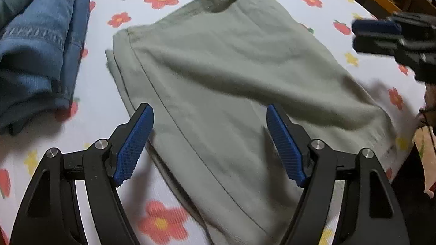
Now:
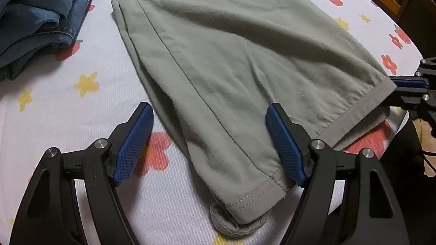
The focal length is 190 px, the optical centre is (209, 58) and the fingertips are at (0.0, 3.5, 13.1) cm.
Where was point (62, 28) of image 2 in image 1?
[57, 90]
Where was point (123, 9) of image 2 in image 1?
[119, 64]
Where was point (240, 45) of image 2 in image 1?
[253, 113]
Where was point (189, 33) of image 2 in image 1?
[196, 100]
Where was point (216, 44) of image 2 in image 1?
[226, 114]
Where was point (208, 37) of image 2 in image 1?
[217, 105]
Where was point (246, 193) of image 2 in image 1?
out of view
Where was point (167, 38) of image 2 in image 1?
[173, 108]
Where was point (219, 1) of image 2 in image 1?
[224, 51]
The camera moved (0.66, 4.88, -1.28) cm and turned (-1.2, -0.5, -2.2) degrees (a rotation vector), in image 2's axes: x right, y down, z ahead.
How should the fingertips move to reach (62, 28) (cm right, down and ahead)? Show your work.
Match in image 1: (57, 90)
Lens distortion: too large to triangulate
Depth ≈ 13.7 cm
Right of the camera ≈ -13.7 cm
Down from the camera ≈ -2.8 cm
Offset = (right, down, depth) - fingertips = (-13.7, -2.8, 13.7) - (0.0, 3.5, 13.1) = (-13.7, -6.3, 0.6) cm
Between the fingers? no
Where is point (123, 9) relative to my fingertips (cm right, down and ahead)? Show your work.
Match in image 1: (119, 64)
Lens distortion: too large to triangulate
Depth ≈ 17.7 cm
Right of the camera ≈ -8.9 cm
Down from the camera ≈ -5.2 cm
Offset = (right, down, depth) - fingertips = (-8.9, -5.2, 17.7) - (0.0, 3.5, 13.1) = (-8.9, -8.7, 4.6) cm
Between the fingers? no
